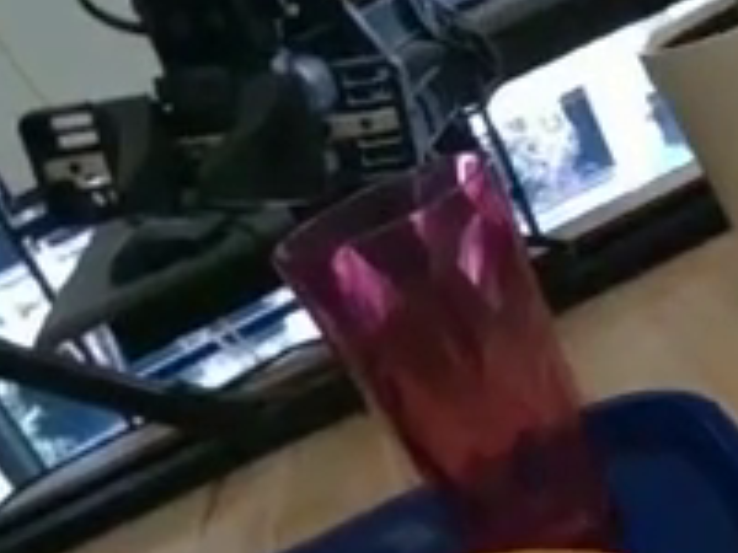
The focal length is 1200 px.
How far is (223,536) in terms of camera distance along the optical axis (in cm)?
68.9

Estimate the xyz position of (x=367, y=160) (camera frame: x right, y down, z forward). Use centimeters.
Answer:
(0.2, -5.6, 60.7)

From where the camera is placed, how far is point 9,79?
344.4 cm

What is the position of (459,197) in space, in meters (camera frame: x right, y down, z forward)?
(0.033, -0.027, 0.427)

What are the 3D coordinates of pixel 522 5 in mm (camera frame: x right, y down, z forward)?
(147, -251, 1145)

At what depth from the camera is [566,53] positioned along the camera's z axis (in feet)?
3.783

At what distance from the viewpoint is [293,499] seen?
27.06 inches

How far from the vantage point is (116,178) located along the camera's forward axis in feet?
1.974

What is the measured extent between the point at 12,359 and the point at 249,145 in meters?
0.290

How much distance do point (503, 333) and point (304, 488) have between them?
0.936ft

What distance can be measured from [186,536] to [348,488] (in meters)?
0.113

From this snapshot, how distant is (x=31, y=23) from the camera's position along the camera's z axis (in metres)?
3.396

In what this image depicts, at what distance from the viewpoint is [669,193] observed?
82.2 centimetres

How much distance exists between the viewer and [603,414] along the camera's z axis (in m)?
0.547

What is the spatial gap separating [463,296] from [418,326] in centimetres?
1.9

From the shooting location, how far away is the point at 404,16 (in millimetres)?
898
